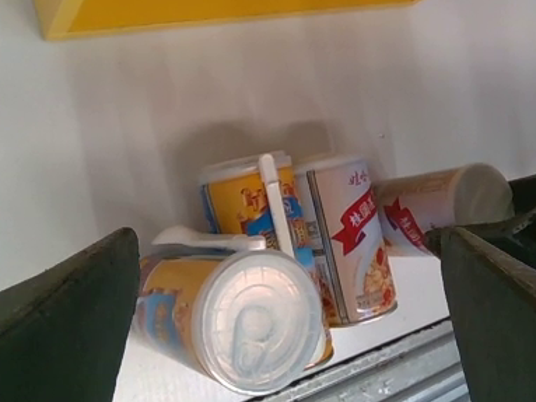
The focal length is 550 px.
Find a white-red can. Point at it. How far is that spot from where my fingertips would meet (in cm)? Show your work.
Where the fingertips would meet: pixel (288, 241), depth ~ 14.9 cm
White-red can: pixel (335, 182), depth ~ 38.6 cm
Ahead = object depth - fingertip depth = 38.6 - 14.9 = 23.7 cm
Right of the fingertips ~ 2.9 cm
Down from the fingertips ~ -1.2 cm
Total distance = sqrt(ahead**2 + right**2 + down**2) = sqrt(23.7**2 + 2.9**2 + (-1.2)**2) = 23.9 cm
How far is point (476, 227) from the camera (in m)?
0.347
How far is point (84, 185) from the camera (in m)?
0.354
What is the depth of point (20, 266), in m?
0.329
